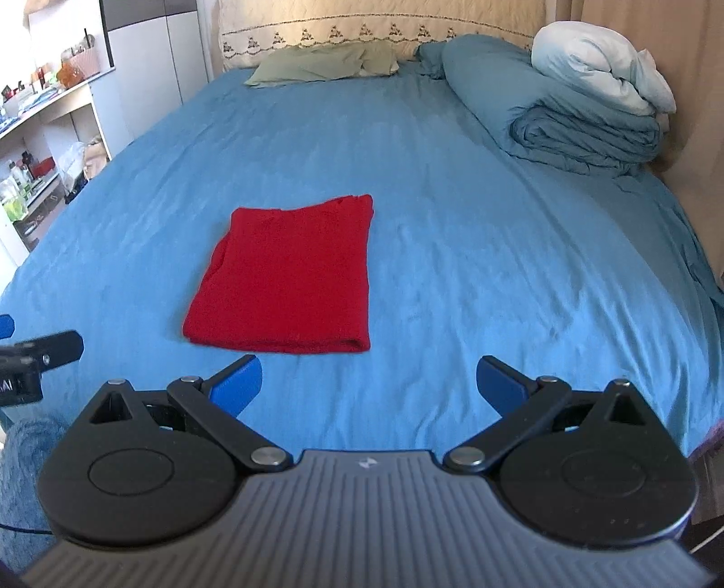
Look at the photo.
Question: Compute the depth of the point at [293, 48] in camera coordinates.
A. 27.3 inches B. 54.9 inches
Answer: B.

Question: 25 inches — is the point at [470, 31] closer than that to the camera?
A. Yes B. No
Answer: B.

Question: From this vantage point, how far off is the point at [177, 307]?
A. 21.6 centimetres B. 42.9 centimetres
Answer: B.

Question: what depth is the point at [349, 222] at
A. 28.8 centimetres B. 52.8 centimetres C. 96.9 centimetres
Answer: B.

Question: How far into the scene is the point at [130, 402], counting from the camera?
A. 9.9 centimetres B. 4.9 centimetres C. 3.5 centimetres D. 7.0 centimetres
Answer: D.

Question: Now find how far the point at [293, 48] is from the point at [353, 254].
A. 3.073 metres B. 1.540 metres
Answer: B.

